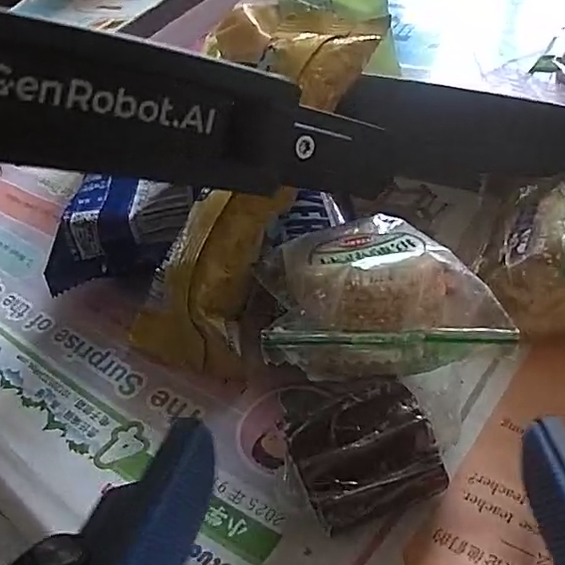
estimated width of the dark brown snack @ (364, 451) - 0.029 m
the dark brown snack @ (364, 451) camera distance - 0.116 m
